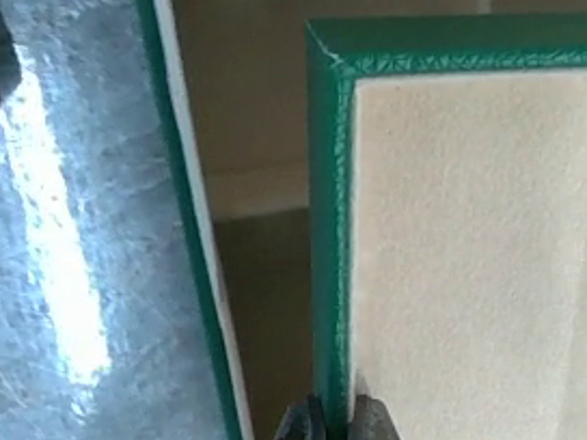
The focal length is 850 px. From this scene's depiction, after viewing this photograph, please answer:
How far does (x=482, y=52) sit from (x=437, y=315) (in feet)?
0.161

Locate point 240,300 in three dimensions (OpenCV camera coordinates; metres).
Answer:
(-0.015, 0.023, 0.240)

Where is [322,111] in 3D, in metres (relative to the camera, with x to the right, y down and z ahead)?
(0.004, -0.014, 0.116)

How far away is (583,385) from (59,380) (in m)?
0.153

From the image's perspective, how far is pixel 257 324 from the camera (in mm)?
244

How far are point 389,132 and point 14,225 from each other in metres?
0.133

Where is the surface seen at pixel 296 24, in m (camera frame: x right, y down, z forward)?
(0.001, -0.049, 0.220)

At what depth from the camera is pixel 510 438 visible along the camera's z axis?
15.3 centimetres

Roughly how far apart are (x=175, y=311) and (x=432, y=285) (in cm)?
11.8

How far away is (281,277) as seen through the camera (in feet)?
0.789

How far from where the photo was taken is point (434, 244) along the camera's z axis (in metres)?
0.138

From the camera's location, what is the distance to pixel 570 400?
15.1cm

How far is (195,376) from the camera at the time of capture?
0.251 meters

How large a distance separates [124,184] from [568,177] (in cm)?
12.9

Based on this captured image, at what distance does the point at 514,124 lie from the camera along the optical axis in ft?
0.431

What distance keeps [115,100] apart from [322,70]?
119 mm

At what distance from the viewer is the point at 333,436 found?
0.118 m

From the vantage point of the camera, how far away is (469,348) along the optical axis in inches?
5.73
